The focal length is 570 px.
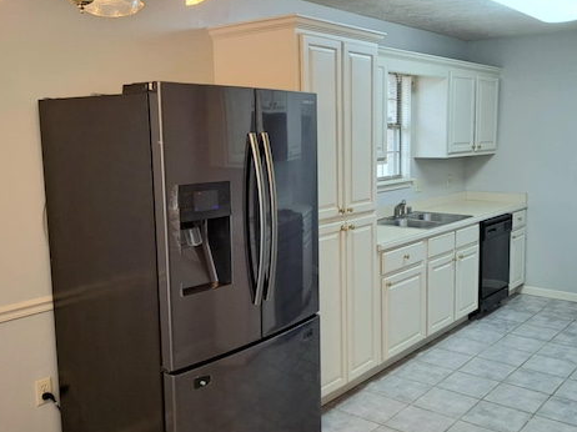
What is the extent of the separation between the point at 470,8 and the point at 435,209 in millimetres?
1775

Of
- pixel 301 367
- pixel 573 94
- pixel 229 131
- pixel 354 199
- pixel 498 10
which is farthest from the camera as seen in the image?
pixel 573 94

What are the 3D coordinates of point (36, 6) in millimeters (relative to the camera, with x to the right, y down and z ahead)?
(-1049, -873, 2425)

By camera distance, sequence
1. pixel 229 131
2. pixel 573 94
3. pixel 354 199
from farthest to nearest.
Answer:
pixel 573 94 → pixel 354 199 → pixel 229 131

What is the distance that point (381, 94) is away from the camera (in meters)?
4.10

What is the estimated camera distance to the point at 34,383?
8.35 feet

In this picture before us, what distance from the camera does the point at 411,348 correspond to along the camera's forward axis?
399 cm

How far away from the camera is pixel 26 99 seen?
2.43 m

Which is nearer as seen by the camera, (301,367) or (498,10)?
(301,367)

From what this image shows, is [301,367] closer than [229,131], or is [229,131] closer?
[229,131]

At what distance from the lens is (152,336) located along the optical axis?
212 cm

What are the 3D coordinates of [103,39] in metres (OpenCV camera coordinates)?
(-0.85, -0.81, 2.64)

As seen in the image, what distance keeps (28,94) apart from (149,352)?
120cm

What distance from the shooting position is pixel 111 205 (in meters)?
2.21

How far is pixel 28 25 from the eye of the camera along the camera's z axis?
241 centimetres

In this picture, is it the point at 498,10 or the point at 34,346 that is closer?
the point at 34,346

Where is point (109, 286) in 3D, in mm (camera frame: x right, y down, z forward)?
(-701, 276, 2277)

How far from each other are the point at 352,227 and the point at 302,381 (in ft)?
2.99

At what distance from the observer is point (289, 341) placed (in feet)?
8.36

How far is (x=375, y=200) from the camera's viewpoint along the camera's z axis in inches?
131

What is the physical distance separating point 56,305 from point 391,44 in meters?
3.15

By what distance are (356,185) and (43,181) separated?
1.59m

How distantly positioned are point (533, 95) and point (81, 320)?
438 cm
